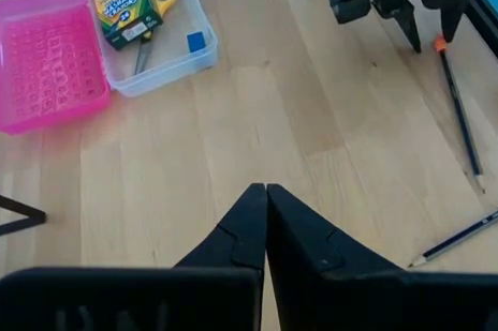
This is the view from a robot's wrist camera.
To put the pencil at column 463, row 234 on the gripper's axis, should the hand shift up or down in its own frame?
Down
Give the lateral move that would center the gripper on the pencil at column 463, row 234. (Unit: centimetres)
Right: 18.9cm
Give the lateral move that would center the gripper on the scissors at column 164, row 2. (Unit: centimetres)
Left: 10.4cm
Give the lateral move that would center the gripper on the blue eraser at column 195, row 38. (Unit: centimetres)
Left: 5.9cm
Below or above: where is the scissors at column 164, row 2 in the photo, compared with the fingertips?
Above
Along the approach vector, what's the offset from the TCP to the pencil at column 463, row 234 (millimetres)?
158mm
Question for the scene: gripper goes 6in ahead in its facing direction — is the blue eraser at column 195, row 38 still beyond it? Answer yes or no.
Yes
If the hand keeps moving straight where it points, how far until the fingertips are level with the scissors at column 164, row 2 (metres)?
0.400m
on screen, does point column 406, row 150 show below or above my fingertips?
Above
